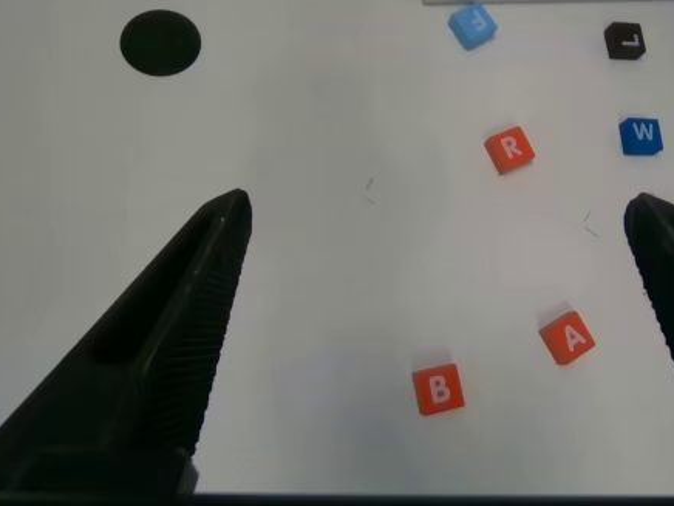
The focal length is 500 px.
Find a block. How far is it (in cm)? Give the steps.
Location: (438, 381)
Endpoints: (433, 367), (443, 411)
Size in the image = sqrt((443 - 433)^2 + (411 - 367)^2) = 45 px
True size: about 3.0 cm
Distance = focal length * true size / size in the image = 500 * 3.0 / 45 = 33.3 cm
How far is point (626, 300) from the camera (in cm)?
40.4
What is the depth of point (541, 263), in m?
0.40
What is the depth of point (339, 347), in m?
0.35
